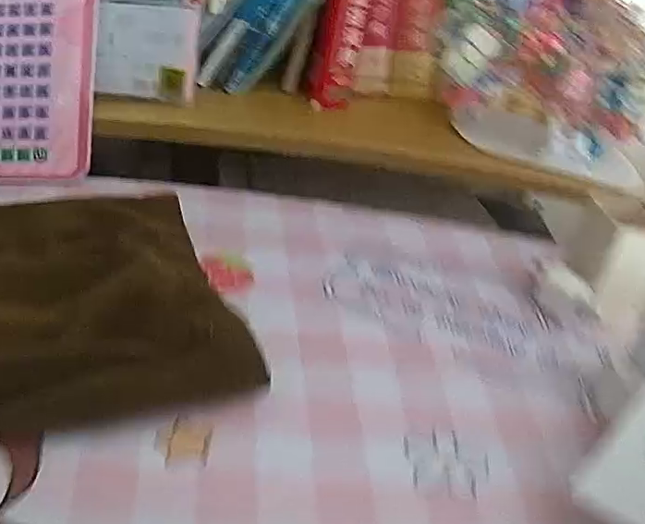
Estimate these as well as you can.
**Question:** is pixel (129, 306) further away than 240 mm from cam
**Answer:** yes

**Question:** is pixel (533, 470) nearer to camera compared to pixel (283, 225)
**Answer:** yes

**Question:** Which of pixel (139, 3) and pixel (128, 366) is the camera farther from? Use a full sentence.
**Answer:** Ranking pixel (139, 3) and pixel (128, 366) by depth, the farther comes out as pixel (139, 3).

**Question:** Which has the larger distance to the camera, pixel (508, 348) or pixel (531, 41)? Use a full sentence.
**Answer:** Between pixel (531, 41) and pixel (508, 348), the one that lies farther from the camera is pixel (531, 41).

**Question:** From pixel (283, 225), how far is pixel (531, 41)? Use a full sentence.
**Answer:** Going straight from pixel (283, 225) to pixel (531, 41) covers 244 mm.

